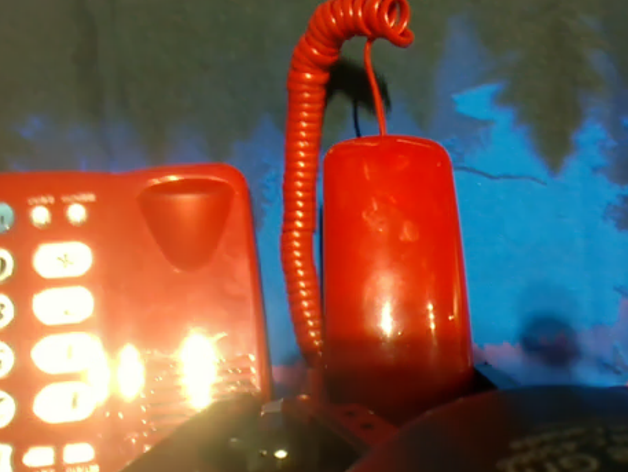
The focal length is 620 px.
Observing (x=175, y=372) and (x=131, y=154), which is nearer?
(x=175, y=372)

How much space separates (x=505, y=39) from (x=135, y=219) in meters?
0.195

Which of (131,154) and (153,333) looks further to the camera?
(131,154)

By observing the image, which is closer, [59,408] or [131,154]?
[59,408]

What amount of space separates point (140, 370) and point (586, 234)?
0.705ft

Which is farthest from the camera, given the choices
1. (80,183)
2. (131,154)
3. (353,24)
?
(131,154)

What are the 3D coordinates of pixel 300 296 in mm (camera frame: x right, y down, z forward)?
(-6, 28, 282)

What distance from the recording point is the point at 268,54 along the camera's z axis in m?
0.295

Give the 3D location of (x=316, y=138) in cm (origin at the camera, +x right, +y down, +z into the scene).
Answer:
(0.1, -4.3, 27.1)

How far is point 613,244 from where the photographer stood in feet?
1.001

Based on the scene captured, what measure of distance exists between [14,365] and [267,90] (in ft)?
0.533

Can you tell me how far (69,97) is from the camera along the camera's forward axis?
0.941 feet

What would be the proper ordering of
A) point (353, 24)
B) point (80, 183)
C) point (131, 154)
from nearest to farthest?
point (353, 24)
point (80, 183)
point (131, 154)

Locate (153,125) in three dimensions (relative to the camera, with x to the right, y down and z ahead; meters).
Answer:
(-0.075, -0.052, 0.289)

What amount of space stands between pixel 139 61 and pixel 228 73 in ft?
0.138

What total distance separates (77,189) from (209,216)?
57 mm

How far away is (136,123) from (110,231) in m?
0.059

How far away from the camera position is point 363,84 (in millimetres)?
298

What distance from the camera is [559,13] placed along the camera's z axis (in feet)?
1.009

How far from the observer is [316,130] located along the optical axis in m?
0.270

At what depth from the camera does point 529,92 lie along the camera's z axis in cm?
30.5

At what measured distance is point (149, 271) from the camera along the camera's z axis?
0.257m

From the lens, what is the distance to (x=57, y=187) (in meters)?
0.261
